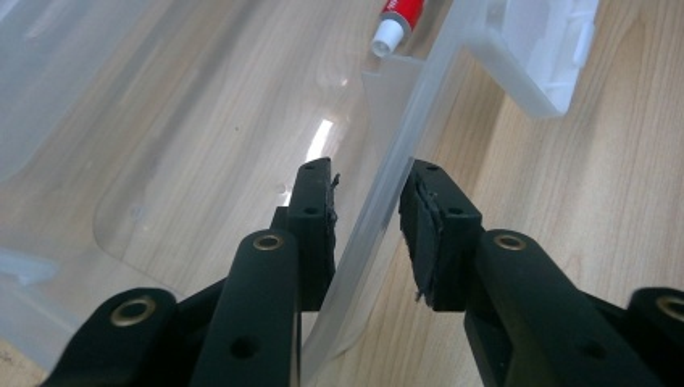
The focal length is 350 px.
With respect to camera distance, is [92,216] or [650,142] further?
[92,216]

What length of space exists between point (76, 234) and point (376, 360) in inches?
7.46

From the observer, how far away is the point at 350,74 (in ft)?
0.70

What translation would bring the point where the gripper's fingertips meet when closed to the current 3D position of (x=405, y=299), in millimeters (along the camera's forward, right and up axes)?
(49, 20, -43)

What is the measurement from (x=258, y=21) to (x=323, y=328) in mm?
226

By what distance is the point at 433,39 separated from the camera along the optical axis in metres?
0.21

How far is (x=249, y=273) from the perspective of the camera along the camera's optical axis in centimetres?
6.7

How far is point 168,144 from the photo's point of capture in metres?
0.22

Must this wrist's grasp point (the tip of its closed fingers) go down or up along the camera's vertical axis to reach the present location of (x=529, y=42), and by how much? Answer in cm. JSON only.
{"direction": "up", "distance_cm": 5.7}

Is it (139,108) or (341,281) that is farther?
(139,108)

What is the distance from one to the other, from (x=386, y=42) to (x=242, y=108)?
0.10 m

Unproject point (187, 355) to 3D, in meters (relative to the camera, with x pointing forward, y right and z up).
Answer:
(0.064, -0.028, -0.030)

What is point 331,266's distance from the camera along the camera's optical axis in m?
0.09

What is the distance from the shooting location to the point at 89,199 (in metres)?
0.22

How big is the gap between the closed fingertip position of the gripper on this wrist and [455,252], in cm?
3.7

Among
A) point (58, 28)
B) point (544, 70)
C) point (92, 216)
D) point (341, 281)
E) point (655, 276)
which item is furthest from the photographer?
point (58, 28)

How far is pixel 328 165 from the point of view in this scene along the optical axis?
11.5cm

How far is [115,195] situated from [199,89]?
3.36 inches

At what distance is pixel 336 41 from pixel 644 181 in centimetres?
18.3

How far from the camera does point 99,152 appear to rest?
22.8 cm

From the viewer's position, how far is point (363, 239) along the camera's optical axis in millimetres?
89

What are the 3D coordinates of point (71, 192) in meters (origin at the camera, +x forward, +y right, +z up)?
(0.220, -0.171, 0.000)

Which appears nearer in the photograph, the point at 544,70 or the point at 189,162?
the point at 544,70

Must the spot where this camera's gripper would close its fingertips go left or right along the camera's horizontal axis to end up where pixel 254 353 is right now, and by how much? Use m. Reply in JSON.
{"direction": "left", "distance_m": 0.024}

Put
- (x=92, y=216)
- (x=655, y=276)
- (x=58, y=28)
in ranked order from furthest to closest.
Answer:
(x=58, y=28) → (x=92, y=216) → (x=655, y=276)

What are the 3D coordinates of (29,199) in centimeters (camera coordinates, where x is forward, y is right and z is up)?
(22.5, -20.2, -0.4)

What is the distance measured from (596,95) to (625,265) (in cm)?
8.8
